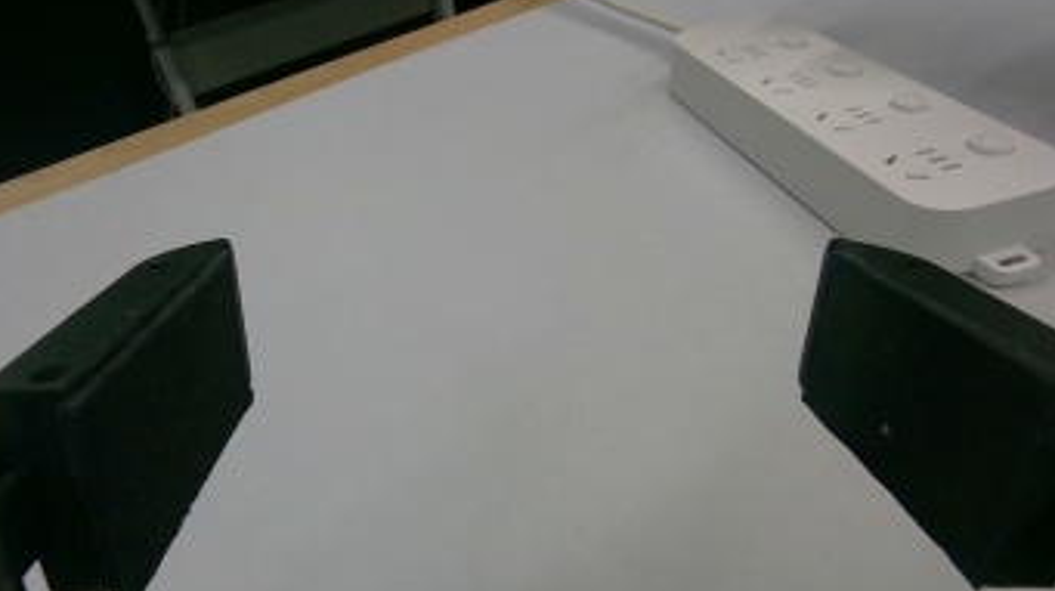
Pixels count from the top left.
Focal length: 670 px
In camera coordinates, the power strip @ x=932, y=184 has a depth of 9.5 in.
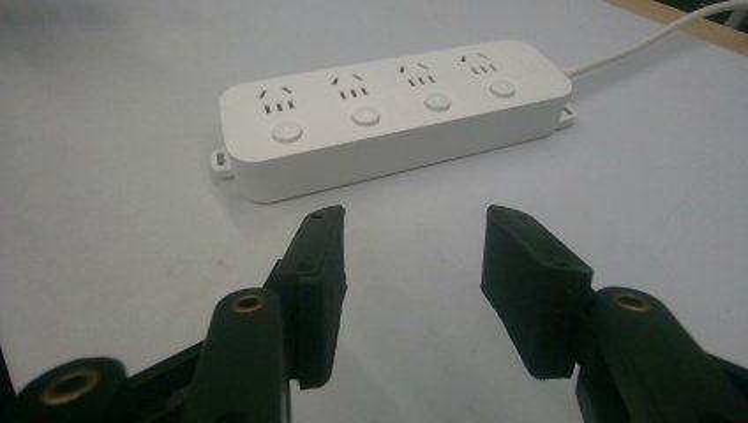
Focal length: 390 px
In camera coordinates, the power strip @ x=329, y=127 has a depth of 7.8 in.
